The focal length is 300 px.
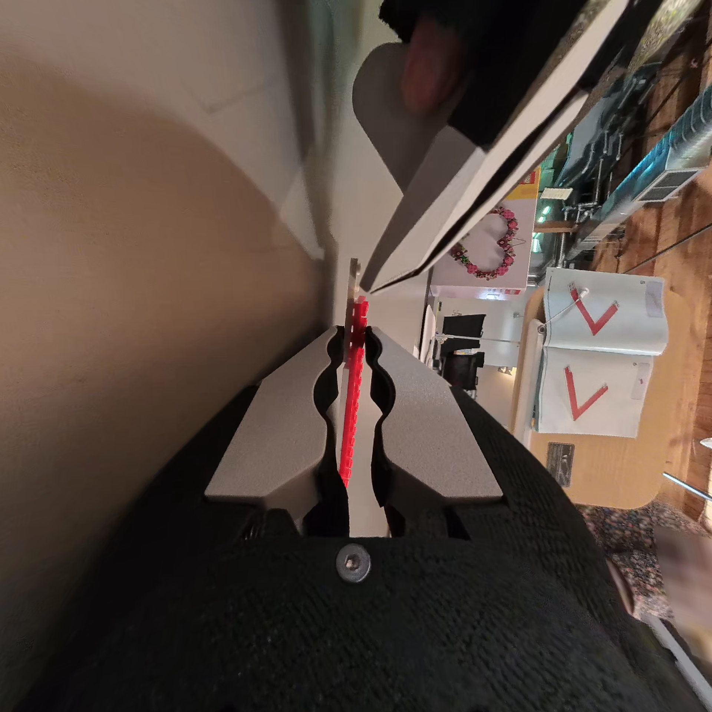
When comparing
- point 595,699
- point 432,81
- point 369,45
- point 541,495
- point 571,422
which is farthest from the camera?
point 571,422

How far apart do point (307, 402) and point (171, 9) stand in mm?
94

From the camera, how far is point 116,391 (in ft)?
0.200

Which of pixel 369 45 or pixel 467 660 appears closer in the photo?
pixel 467 660

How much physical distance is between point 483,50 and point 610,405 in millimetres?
534

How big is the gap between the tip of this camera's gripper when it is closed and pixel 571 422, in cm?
45.3

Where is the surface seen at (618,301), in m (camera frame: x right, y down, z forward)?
(0.388, -0.080, 0.441)

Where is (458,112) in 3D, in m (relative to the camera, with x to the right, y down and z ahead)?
(0.027, -0.065, 0.080)

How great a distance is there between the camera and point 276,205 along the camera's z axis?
102 millimetres

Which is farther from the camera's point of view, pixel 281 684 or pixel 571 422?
pixel 571 422

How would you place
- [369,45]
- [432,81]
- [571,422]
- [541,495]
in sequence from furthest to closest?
[571,422], [369,45], [432,81], [541,495]

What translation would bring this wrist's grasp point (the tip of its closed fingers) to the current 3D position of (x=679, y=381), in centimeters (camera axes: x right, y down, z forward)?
(49.0, 5.1, 29.8)

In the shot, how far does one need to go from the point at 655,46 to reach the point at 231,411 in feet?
0.600

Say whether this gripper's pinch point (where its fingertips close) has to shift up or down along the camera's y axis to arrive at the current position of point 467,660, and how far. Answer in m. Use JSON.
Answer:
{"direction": "down", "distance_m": 0.055}

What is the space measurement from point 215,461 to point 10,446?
0.034m

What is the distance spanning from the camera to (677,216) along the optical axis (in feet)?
12.465

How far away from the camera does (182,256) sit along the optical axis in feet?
0.234

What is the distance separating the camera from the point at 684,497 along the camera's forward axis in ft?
11.381

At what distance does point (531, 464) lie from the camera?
0.232 feet

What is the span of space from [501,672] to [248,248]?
0.345 ft

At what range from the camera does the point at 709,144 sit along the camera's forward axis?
2834 millimetres

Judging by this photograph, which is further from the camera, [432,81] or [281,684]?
[432,81]

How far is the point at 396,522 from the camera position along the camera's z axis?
0.360 meters

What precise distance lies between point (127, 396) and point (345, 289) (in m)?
0.119

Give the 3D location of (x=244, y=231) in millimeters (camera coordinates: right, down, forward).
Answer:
(-33, -37, 89)

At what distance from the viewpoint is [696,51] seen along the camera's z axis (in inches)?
149.22

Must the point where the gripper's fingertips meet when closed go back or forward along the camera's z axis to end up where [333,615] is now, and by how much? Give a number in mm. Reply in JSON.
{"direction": "back", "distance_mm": 109}
